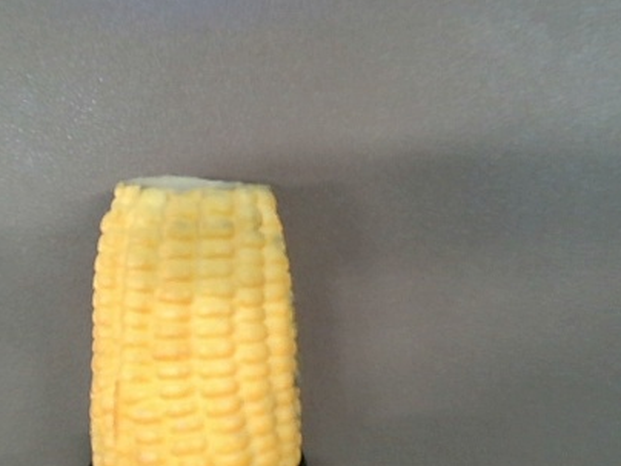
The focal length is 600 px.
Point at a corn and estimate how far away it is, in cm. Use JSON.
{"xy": [194, 399], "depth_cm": 10.8}
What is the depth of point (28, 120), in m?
0.149
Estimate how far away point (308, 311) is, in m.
0.155
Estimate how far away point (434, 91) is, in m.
0.145
